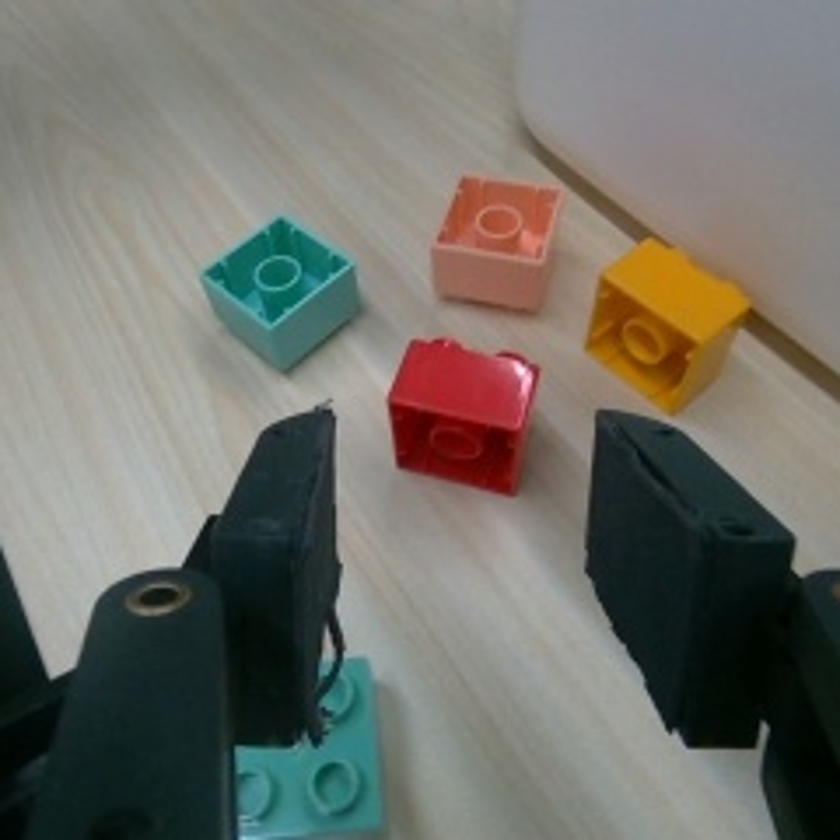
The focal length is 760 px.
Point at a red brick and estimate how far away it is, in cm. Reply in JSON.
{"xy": [463, 411], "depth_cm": 17.0}
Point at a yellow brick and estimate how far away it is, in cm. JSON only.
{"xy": [663, 323], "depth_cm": 18.9}
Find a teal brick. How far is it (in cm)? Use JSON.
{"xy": [334, 771], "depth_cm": 14.2}
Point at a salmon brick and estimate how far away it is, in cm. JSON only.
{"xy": [498, 243], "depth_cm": 21.2}
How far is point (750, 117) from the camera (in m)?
0.17
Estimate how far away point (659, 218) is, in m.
0.22
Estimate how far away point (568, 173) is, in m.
0.26
